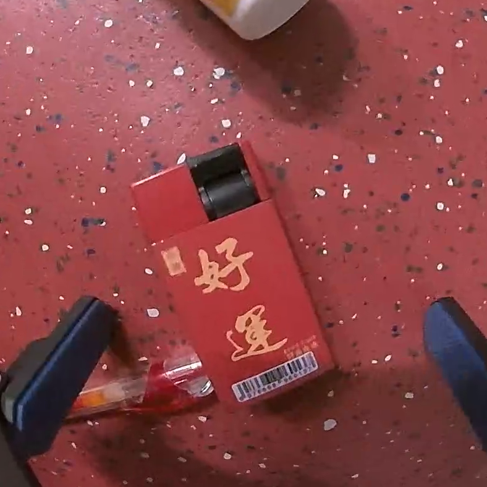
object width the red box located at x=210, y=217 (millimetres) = 35
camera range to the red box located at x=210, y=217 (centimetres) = 10.4
